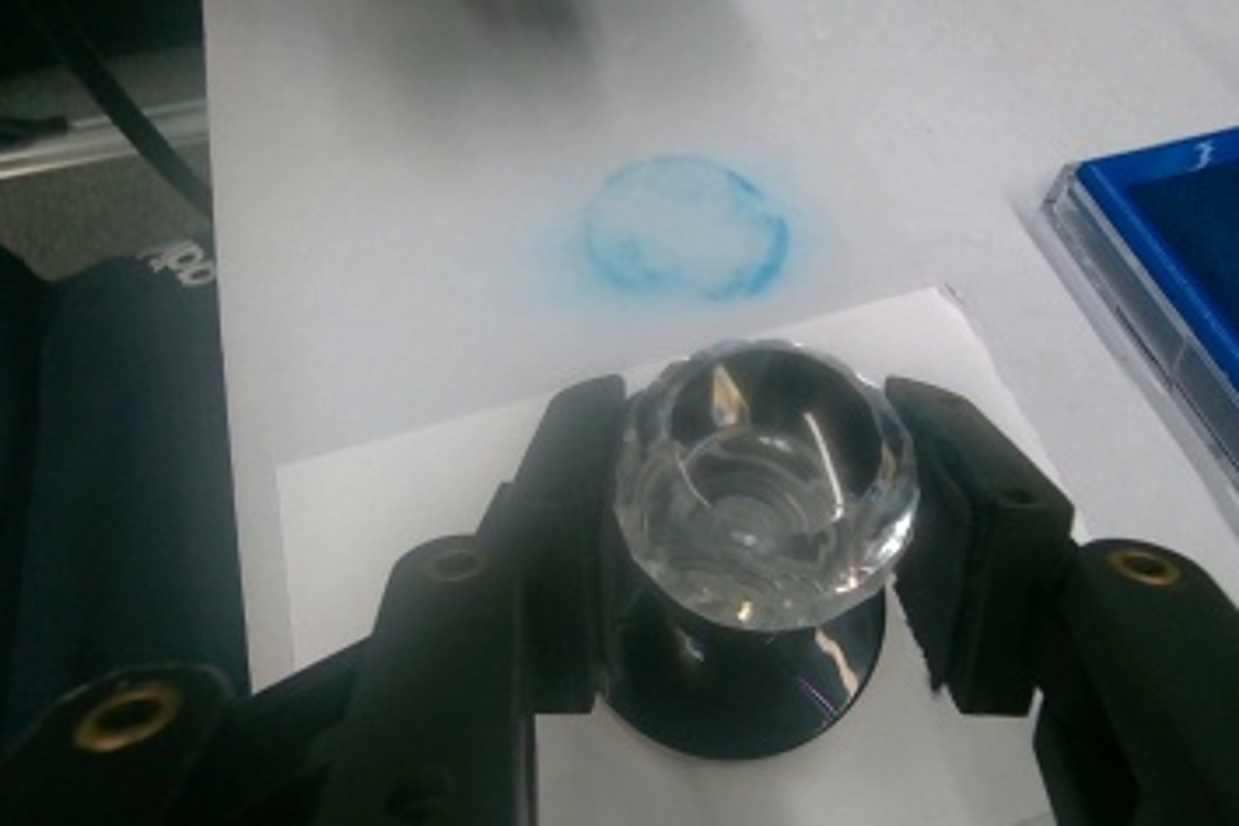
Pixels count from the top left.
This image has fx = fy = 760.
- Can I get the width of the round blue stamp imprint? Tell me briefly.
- Just about 4.8 centimeters.
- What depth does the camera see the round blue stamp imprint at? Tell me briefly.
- I'd estimate 18.3 centimeters.
